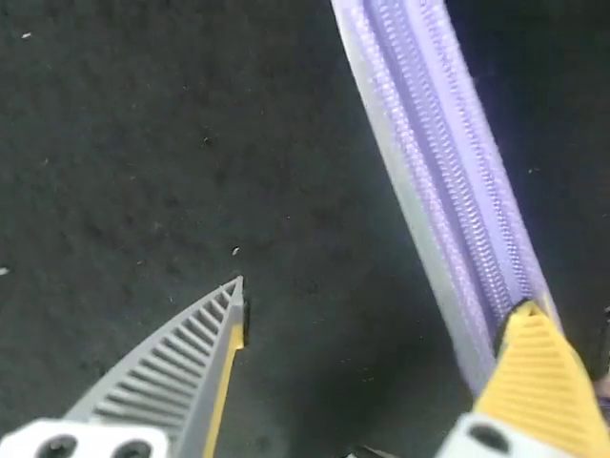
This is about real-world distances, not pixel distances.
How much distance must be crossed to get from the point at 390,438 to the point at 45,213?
0.749 ft

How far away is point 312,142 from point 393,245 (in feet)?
0.224

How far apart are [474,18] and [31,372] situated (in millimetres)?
300

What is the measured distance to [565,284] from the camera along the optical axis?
0.229 meters

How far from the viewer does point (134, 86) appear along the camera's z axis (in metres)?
0.220

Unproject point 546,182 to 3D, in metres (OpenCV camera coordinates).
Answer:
(0.127, -0.020, 0.219)

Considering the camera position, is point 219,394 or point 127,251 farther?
point 127,251

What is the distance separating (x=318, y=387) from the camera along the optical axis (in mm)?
245

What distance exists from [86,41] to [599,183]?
0.871 feet

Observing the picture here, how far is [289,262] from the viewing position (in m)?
0.232

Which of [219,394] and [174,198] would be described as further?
[174,198]

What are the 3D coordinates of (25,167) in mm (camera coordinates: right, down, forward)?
(-142, -29, 230)

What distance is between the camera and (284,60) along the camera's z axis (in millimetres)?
214

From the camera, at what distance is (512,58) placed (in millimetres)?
209

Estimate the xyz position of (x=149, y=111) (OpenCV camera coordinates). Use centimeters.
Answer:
(-7.4, -5.7, 22.1)

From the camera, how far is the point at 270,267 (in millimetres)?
233

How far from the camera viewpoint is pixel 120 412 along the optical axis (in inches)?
3.15

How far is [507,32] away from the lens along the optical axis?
0.207m

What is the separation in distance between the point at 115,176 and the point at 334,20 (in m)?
0.136

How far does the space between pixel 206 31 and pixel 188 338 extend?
0.543 feet
